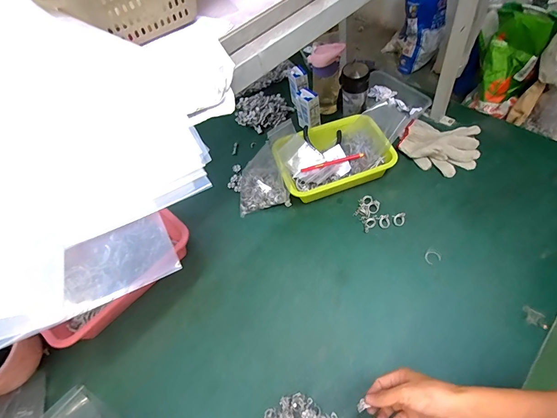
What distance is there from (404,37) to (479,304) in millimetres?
2196

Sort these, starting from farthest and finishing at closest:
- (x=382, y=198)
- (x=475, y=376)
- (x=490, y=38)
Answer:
(x=490, y=38) > (x=382, y=198) > (x=475, y=376)

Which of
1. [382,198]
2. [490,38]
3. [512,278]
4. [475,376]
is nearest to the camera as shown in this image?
[475,376]

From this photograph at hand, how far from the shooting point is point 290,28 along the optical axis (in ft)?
1.324

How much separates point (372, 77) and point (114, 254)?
84.6 cm

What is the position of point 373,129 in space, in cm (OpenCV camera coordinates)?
(24.0, -20.0, 82.2)

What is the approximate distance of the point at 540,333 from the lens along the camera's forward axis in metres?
0.552

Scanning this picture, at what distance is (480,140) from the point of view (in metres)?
0.804

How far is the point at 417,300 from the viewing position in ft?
2.071

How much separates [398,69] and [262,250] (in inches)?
87.22

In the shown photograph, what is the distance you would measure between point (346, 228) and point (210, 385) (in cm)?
41.0

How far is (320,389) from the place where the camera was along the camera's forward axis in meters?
0.585

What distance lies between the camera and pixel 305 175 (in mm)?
813

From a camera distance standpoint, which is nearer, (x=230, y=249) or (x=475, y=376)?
(x=475, y=376)

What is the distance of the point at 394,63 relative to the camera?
2468 millimetres

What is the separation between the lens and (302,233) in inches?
29.84

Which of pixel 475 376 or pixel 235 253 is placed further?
pixel 235 253

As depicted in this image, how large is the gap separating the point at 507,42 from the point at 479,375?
1.609 m

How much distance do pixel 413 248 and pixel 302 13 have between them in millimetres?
499

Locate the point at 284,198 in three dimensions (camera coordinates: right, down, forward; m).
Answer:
(0.016, -0.026, 0.805)

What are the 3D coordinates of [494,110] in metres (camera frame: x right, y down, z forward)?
(1.143, -0.518, 1.656)

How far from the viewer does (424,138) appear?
0.837 meters

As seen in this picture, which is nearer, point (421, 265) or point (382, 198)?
point (421, 265)
